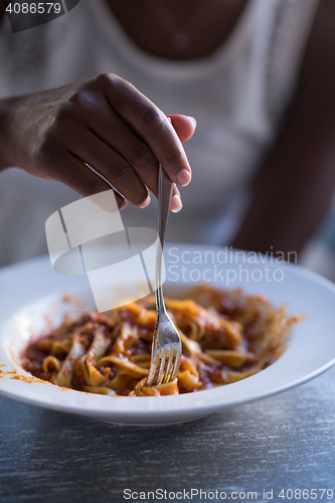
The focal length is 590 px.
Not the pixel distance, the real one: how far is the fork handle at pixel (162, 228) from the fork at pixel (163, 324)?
2.7 in.

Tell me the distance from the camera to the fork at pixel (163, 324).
15.4 in.

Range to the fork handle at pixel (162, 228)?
14.2 in.

